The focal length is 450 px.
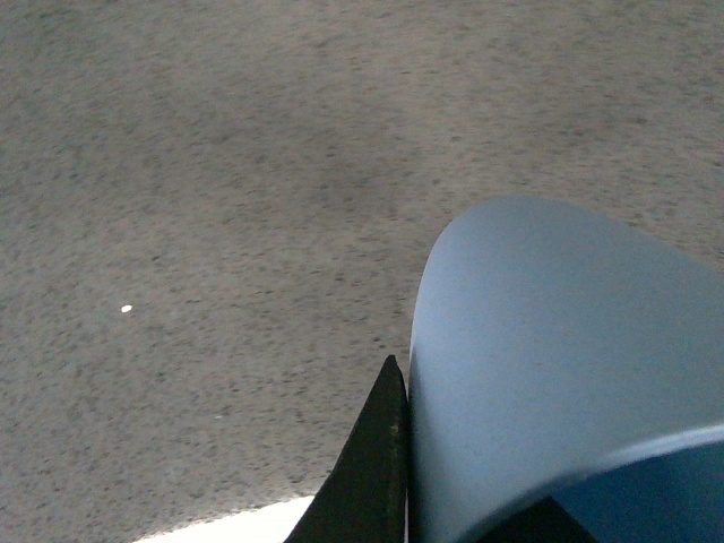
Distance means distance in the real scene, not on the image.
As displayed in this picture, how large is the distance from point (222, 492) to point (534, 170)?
265 millimetres

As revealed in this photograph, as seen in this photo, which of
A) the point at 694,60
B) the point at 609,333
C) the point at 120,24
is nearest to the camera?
the point at 609,333

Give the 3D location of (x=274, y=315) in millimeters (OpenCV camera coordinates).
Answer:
(-51, 22, 267)

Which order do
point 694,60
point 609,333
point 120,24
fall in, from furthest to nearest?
point 120,24 → point 694,60 → point 609,333

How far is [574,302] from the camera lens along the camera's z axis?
7.2cm

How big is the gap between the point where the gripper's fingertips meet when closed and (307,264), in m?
0.17

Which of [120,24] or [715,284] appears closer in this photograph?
[715,284]

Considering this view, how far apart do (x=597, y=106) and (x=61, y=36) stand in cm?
31.8

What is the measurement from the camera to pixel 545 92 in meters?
0.25

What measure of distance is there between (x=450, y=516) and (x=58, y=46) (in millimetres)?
336

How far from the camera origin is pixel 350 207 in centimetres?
26.2

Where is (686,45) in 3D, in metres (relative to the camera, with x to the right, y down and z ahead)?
(0.180, -0.129, 0.248)

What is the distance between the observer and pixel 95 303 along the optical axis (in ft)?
0.90

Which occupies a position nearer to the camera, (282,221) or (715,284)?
(715,284)

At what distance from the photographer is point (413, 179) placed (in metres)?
0.26

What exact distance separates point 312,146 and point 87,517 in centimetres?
26.9

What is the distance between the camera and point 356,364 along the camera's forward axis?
26.4 cm

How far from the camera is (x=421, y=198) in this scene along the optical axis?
0.26 m

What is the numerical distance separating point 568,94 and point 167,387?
0.29 m

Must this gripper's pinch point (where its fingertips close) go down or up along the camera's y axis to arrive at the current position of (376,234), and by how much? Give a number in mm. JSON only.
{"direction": "up", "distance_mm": 46}

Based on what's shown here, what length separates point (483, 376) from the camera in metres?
0.07

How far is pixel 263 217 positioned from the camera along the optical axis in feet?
0.87

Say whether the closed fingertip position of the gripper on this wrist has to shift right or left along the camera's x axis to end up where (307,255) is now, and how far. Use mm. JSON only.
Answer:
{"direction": "left", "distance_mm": 41}

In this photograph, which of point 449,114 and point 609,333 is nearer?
point 609,333

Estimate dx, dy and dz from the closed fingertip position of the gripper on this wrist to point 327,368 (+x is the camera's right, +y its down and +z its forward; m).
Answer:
(-0.029, 0.032, 0.164)

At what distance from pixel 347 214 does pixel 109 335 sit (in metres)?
0.16

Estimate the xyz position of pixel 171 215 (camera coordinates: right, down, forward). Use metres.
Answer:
(-0.114, -0.038, 0.270)
